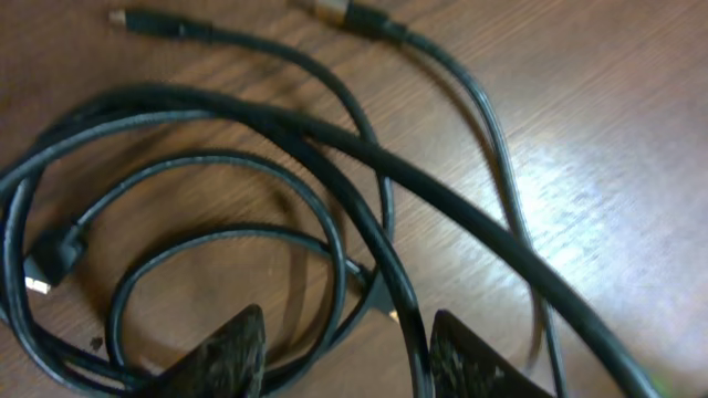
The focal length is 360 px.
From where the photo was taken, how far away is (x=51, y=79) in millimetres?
136

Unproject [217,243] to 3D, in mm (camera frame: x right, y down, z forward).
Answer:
(-60, 19, 157)

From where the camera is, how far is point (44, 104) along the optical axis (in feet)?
0.447

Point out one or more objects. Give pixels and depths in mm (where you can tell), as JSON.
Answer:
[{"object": "small dark plug", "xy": [134, 21], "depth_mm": 139}, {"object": "gold-tipped plug", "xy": [340, 12]}]

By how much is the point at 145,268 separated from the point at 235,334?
0.096m

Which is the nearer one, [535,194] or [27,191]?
[27,191]

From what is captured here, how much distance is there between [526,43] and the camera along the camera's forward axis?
18.2 centimetres

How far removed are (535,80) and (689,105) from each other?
110 millimetres

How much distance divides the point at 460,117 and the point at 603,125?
0.089 meters

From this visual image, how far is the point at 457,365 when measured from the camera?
7.5 cm

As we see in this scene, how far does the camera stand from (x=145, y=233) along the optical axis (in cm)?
14.9

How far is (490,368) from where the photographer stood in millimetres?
64

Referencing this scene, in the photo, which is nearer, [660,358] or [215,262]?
[215,262]

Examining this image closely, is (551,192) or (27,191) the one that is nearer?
(27,191)

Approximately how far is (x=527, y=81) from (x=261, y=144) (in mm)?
138

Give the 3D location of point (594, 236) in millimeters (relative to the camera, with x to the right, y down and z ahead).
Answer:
(139, 21, 206)

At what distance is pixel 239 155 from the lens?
0.151 meters

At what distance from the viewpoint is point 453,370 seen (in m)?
0.077
